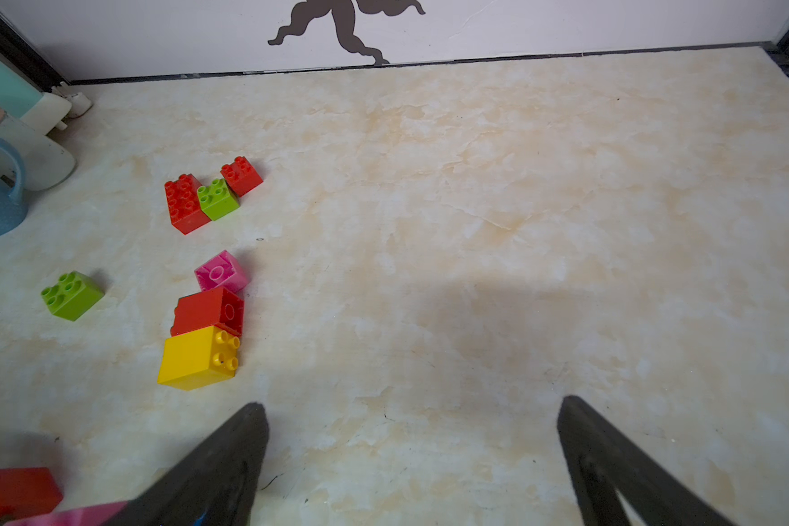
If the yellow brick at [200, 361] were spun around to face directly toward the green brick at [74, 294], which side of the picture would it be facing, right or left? Left.
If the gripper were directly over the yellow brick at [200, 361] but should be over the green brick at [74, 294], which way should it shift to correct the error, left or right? Left.
